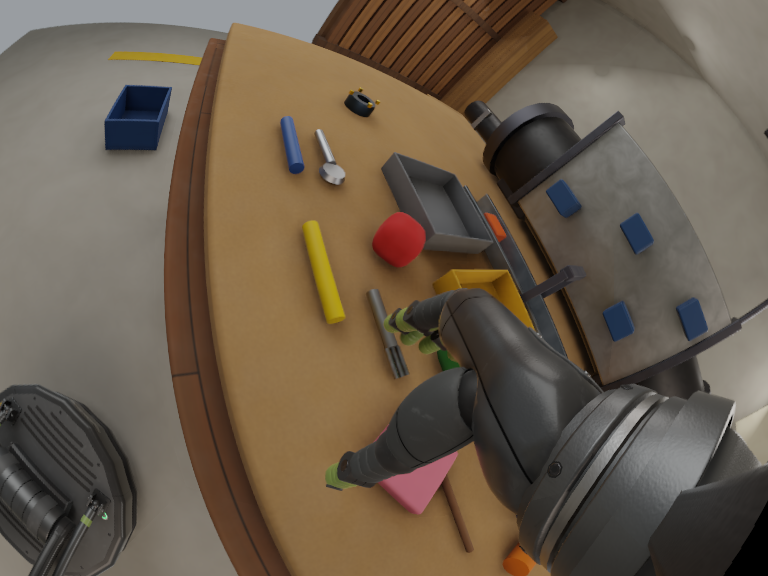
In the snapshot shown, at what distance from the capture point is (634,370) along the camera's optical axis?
0.528m

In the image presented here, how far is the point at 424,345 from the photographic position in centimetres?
22.3

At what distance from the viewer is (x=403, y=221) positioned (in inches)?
14.24

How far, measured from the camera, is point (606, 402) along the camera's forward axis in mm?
53

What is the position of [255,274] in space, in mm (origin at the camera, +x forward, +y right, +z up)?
(277, -130, 14)

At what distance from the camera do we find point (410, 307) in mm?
185

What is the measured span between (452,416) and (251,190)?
33.7cm

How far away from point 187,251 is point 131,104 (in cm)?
168.8

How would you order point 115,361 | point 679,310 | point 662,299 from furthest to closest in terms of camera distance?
point 115,361
point 662,299
point 679,310

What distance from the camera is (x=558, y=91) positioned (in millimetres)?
2375

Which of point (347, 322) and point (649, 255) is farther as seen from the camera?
point (649, 255)

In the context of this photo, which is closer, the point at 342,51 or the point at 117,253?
the point at 117,253

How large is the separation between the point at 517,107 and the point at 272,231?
3698 mm

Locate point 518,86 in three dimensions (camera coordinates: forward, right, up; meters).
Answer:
(2.739, 1.648, 2.469)

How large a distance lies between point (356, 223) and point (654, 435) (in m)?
0.394

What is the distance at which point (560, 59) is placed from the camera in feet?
7.344

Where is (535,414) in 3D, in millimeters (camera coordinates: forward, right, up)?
(64, 39, -33)

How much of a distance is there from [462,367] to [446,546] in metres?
0.302

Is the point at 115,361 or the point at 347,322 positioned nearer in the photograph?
the point at 347,322

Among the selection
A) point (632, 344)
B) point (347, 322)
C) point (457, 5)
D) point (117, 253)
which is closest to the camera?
point (347, 322)

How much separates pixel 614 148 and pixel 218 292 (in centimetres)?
88.1

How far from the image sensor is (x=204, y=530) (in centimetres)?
57.3

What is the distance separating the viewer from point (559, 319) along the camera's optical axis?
2.307ft
